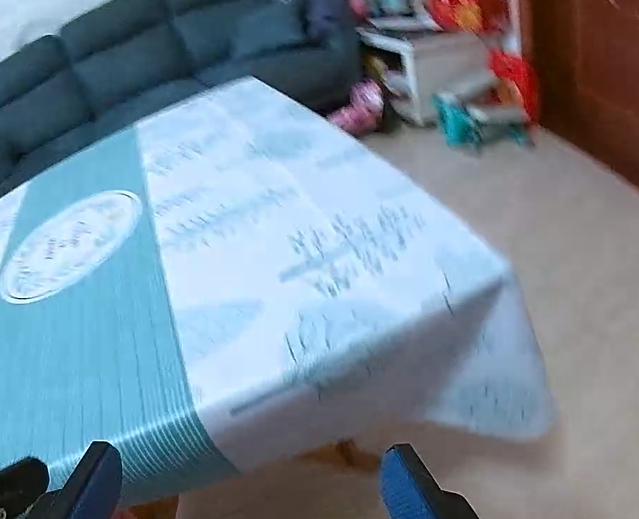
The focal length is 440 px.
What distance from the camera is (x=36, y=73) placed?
1985mm

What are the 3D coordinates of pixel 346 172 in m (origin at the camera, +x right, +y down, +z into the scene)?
(0.032, -0.100, 0.492)

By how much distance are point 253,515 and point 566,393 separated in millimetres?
887

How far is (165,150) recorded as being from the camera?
652mm

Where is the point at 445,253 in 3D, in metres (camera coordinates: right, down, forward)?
(0.111, -0.008, 0.368)

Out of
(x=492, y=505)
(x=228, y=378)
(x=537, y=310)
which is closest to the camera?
(x=228, y=378)

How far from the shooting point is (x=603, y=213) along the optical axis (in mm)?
1567

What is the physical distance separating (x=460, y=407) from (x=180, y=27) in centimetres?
258.2

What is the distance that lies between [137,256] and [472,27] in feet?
7.250

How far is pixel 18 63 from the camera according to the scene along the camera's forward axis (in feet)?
6.275

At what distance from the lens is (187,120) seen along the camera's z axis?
0.741 metres

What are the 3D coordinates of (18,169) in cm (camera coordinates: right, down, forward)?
(-158.9, -57.1, 190.4)

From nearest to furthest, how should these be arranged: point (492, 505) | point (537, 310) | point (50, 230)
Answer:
point (50, 230) → point (492, 505) → point (537, 310)

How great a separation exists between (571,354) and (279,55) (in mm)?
1880

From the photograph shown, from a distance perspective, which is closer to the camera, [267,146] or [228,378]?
[228,378]

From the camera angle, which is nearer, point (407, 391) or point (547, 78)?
point (407, 391)

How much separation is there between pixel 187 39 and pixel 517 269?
84.20 inches

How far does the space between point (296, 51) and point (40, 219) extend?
6.113 ft

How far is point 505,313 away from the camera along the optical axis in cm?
34.2

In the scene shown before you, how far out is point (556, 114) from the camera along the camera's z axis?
2131mm

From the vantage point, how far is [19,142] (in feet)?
6.608

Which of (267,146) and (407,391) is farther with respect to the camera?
(267,146)

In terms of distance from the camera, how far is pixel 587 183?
5.692 feet
